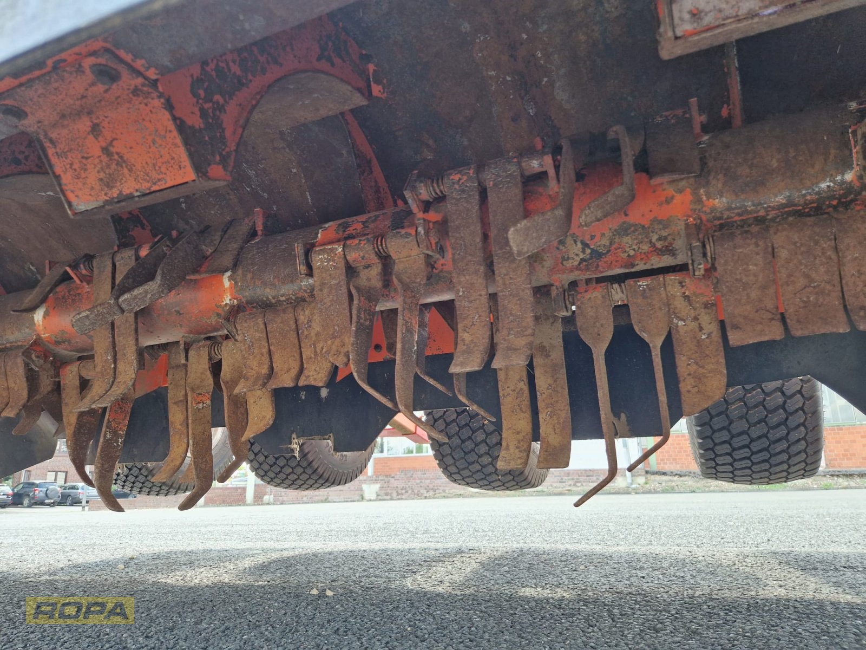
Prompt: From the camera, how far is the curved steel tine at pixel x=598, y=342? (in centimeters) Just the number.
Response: 130.4

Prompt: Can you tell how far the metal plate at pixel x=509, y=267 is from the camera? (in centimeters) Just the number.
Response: 122.2

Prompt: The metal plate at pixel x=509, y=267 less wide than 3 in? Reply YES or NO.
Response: YES

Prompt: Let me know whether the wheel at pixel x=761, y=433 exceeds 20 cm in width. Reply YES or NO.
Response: YES

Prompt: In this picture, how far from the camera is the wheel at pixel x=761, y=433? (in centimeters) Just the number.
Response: 195.0

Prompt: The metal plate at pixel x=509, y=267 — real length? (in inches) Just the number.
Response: 13.5

